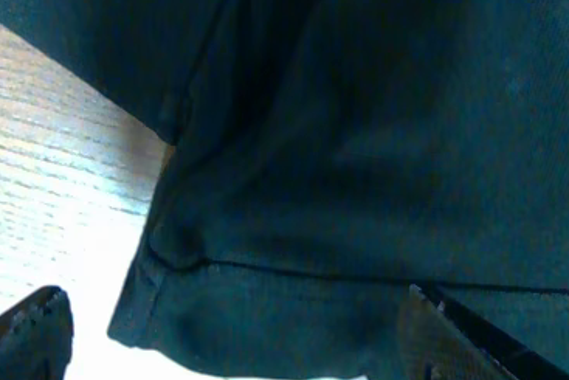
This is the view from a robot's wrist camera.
Input: In gripper-forward terms, how far away is the fabric at x=410, y=33 from the tips in centimeters? Answer in a sentence.
Output: The axial distance from the jaws to the fabric at x=410, y=33 is 6.6 centimetres.
Input: State the lateral offset of the fabric at x=410, y=33 with respect to the gripper tips. Answer in centimeters. Answer in a sentence.
Output: With respect to the gripper tips, the lateral displacement of the fabric at x=410, y=33 is 4.9 centimetres to the right.
Input: What vertical correction in the tool frame aligns the tool tip with the fabric at x=410, y=33 in centimeters? Answer in a sentence.
Output: Relative to where the jaws point in the wrist view, the fabric at x=410, y=33 is 3.6 centimetres up.
